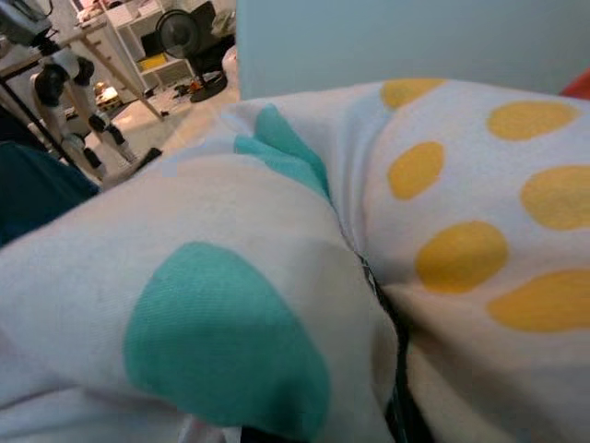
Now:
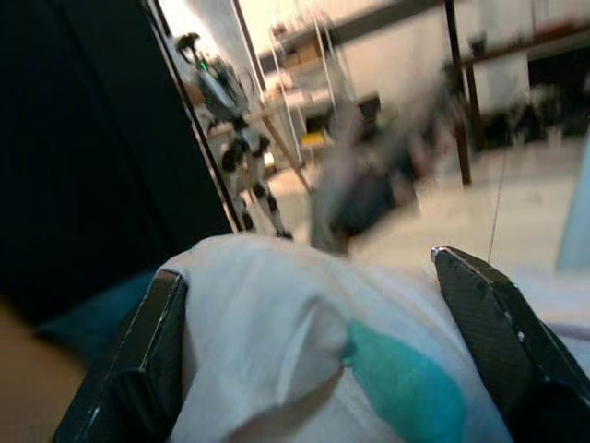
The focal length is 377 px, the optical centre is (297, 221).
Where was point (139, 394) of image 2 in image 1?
on the gripper
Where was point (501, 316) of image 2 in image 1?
on the gripper
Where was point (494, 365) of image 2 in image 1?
on the gripper
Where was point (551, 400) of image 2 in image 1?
on the gripper
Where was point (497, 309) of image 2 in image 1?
on the gripper
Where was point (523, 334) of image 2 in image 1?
on the gripper
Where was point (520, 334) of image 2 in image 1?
on the gripper
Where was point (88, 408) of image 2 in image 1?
on the gripper
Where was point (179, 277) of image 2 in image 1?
on the gripper
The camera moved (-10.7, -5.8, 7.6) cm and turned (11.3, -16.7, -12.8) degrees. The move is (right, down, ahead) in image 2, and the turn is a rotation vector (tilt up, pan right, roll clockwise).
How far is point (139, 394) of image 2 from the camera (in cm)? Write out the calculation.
Match in image 1: it moves with the camera, so can't triangulate
Depth ≈ 6.6 cm
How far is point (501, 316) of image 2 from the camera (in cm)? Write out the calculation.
Match in image 1: it moves with the camera, so can't triangulate
Depth ≈ 7.5 cm
